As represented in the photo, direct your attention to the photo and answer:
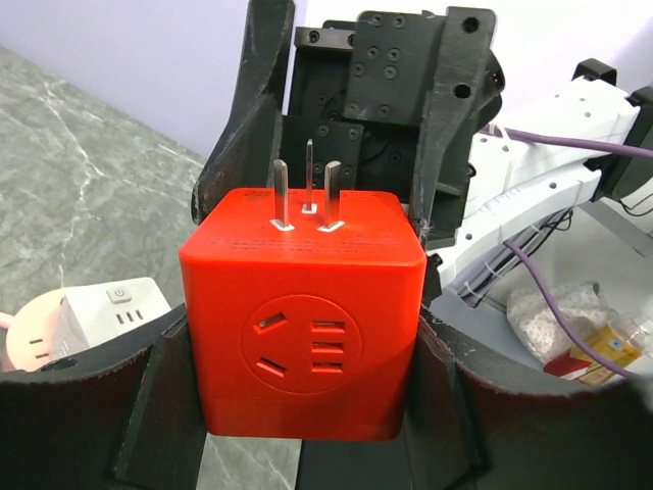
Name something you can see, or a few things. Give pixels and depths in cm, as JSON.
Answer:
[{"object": "plug", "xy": [303, 311], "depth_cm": 9.3}, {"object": "white cube", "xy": [114, 306], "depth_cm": 25.6}]

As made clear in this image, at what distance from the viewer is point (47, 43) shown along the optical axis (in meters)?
0.612

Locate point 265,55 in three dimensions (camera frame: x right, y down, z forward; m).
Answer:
(-0.025, -0.082, 0.170)

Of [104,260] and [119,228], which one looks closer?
[104,260]

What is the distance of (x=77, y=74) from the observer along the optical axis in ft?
2.068

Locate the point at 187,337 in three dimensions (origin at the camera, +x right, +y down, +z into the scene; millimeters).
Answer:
(-34, 22, 99)

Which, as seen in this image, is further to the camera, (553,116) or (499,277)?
(499,277)

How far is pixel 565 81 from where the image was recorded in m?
0.608

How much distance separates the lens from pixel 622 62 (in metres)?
0.591

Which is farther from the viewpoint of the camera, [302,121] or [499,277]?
[499,277]

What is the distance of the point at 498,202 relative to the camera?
39.1 cm

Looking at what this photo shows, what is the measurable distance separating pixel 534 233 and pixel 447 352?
0.673 m

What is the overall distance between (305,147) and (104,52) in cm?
59.1

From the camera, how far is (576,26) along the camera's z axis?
57.1cm

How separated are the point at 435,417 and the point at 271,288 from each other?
0.064m

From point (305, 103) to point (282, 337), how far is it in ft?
0.471

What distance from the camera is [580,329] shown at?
67.8 centimetres

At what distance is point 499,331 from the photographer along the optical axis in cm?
73.8
